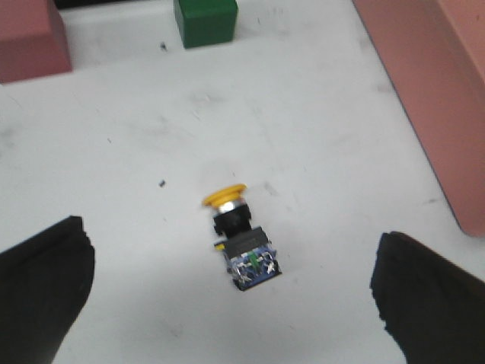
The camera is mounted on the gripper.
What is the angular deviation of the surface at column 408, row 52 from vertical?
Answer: 2 deg
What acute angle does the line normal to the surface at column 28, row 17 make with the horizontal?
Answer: 89 deg
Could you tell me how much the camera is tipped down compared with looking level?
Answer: 73 deg
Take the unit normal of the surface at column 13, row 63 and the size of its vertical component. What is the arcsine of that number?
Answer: 1 deg
